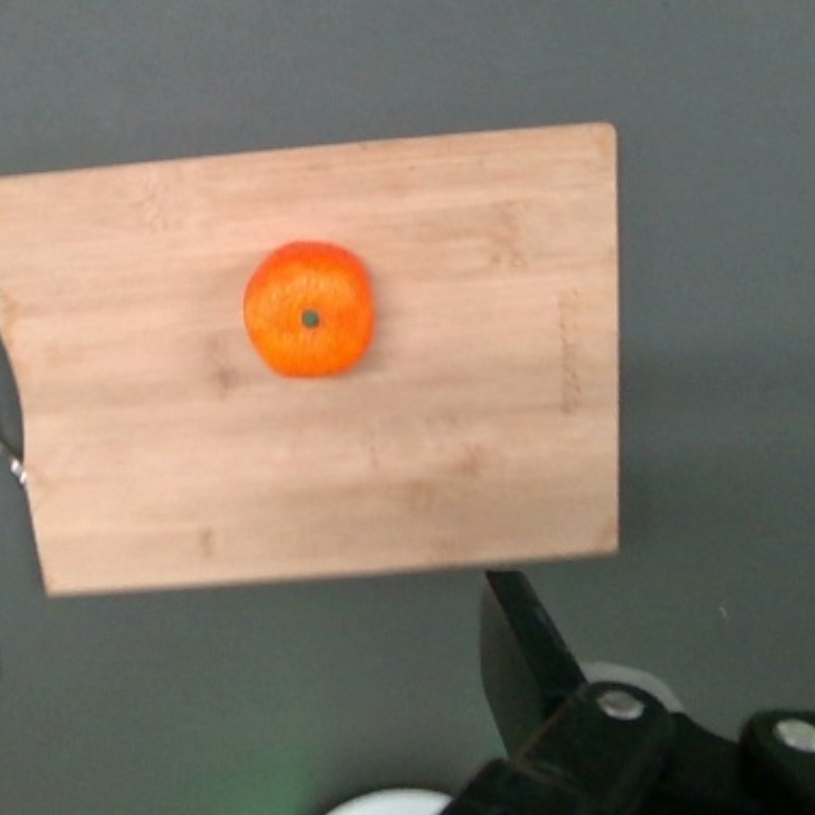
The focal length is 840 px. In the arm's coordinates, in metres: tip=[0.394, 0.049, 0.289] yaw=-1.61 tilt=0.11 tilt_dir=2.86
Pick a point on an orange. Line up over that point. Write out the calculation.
Orange: pixel (309, 309)
Going straight down, the gripper lands at: (283, 351)
Error right in the image: about 0.012 m
Error up in the image: about 0.019 m
Image right, in the arm's axes = (cos(yaw), sin(yaw)) = (cos(-1.61), sin(-1.61)) = (-0.039, -0.999)
Image up, in the arm's axes = (-sin(yaw), cos(yaw)) = (0.999, -0.039)
Move = error right * image right + error up * image up = 0.012 * (-0.039, -0.999) + 0.019 * (0.999, -0.039) = (0.019, -0.013) m
New position = tip + move = (0.394, 0.049) + (0.019, -0.013) = (0.413, 0.036) m
Length of the move = sqrt(0.019^2 + (-0.013)^2) = 0.023 m
Lined up already (within 0.02 m)? 0.023 >= 0.02, so no
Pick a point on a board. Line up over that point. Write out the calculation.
Board: pixel (160, 369)
Going straight down, the gripper lands at: (283, 351)
Error right in the image: about -0.069 m
Error up in the image: about -0.024 m
Image right, in the arm's axes = (cos(yaw), sin(yaw)) = (cos(-1.61), sin(-1.61)) = (-0.039, -0.999)
Image up, in the arm's axes = (-sin(yaw), cos(yaw)) = (0.999, -0.039)
Move = error right * image right + error up * image up = -0.069 * (-0.039, -0.999) + (-0.024) * (0.999, -0.039) = (-0.021, 0.070) m
New position = tip + move = (0.394, 0.049) + (-0.021, 0.070) = (0.373, 0.119) m
Length of the move = sqrt((-0.021)^2 + 0.070^2) = 0.073 m
Lined up already (within 0.02 m)? 0.073 >= 0.02, so no
